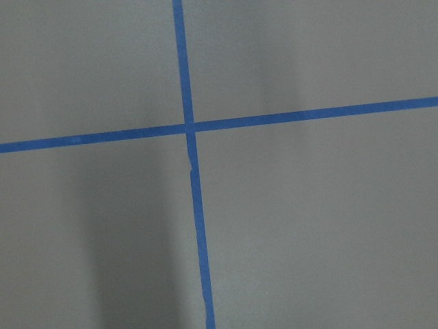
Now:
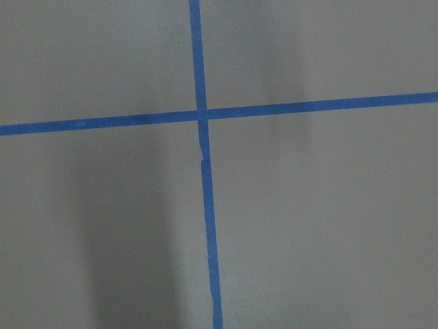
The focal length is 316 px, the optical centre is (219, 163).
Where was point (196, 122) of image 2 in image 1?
[184, 134]
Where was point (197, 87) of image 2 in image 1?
[184, 102]
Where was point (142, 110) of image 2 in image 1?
[133, 124]
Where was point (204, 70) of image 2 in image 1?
[190, 86]
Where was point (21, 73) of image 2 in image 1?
[20, 94]
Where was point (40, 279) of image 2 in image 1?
[40, 288]
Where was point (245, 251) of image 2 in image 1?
[234, 256]
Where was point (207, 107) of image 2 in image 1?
[194, 121]
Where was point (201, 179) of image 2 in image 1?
[190, 188]
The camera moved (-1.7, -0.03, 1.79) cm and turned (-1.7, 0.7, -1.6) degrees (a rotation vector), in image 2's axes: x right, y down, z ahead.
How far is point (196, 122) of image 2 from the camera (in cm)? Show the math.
Match in image 1: (184, 134)
Lens distortion: small
With the camera's turn undone = (184, 134) rotated by (1.7, -0.7, 1.6) degrees = (181, 123)
Parallax in x = 181 - 196 = -15 px
Pixels from centre = 181 - 219 = -38 px
Depth = (focal length * move right - pixels from centre * move ahead) / parallax = (316 * (-1.7) - (-38) * 1.79) / (-15) = (-537.2 - (-68.02)) / (-15) = -469.18 / (-15) = 31.3 cm
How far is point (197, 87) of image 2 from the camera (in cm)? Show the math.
Match in image 1: (184, 102)
Lens distortion: small
With the camera's turn undone = (184, 102) rotated by (1.7, -0.7, 1.6) degrees = (182, 91)
Parallax in x = 182 - 197 = -15 px
Pixels from centre = 182 - 219 = -37 px
Depth = (focal length * move right - pixels from centre * move ahead) / parallax = (316 * (-1.7) - (-37) * 1.79) / (-15) = (-537.2 - (-66.23)) / (-15) = -470.97 / (-15) = 31.4 cm
